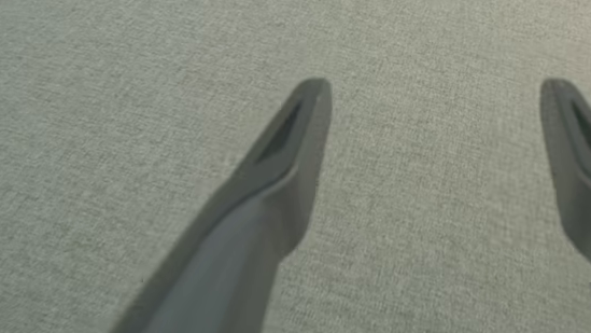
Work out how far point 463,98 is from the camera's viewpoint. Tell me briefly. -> Estimated at 24.3 centimetres.
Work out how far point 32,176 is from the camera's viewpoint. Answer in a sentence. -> I'd say 22.8 centimetres.
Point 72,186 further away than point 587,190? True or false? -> True
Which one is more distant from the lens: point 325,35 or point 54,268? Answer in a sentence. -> Point 325,35 is more distant.
